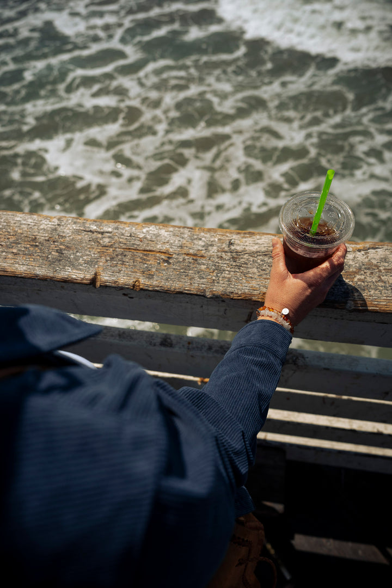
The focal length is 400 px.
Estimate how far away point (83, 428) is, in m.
0.306
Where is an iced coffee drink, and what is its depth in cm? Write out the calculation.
Position in the image: (325, 231)
Opposite edges: (286, 255), (341, 200)
Size in pixels = √((341 − 286)² + (255 − 200)²) = 78 px
True size ≈ 11.1 cm
Depth = focal length × true size / size in pixels = 400 × 11.1 / 78 = 56.9 cm
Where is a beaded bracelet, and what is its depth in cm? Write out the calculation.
Position in the image: (276, 316)
Opposite edges: (258, 308), (293, 327)
Size in pixels = √((293 − 258)² + (327 − 308)²) = 40 px
True size ≈ 5.1 cm
Depth = focal length × true size / size in pixels = 400 × 5.1 / 40 = 51.0 cm
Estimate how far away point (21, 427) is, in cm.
29.7
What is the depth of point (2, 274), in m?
0.565
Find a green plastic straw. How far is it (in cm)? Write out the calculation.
Position in the image: (322, 201)
Opposite edges: (312, 234), (331, 169)
Size in pixels = √((331 − 312)² + (234 − 169)²) = 68 px
True size ≈ 8.6 cm
Depth = focal length × true size / size in pixels = 400 × 8.6 / 68 = 50.6 cm
